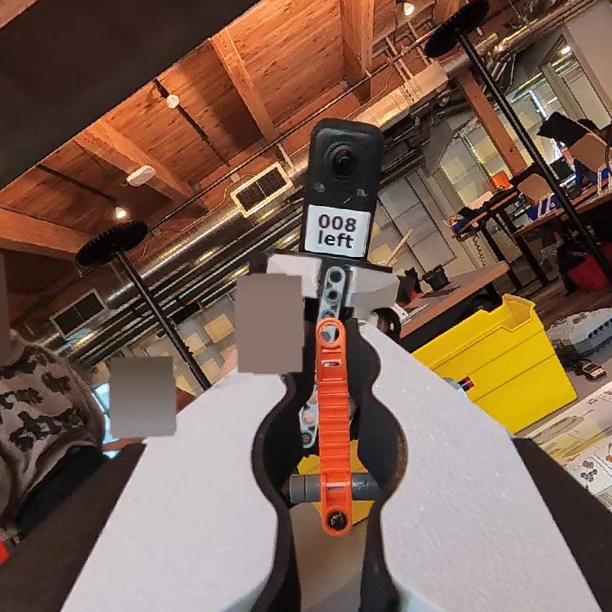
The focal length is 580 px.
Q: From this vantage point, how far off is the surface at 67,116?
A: about 310.9 centimetres
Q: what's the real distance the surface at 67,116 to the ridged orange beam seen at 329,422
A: about 331.9 centimetres
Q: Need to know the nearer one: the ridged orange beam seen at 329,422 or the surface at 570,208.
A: the ridged orange beam seen at 329,422
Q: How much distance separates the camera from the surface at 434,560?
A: about 7.0 centimetres
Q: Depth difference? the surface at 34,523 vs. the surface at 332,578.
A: about 74.6 centimetres
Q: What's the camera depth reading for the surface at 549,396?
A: about 54.2 centimetres
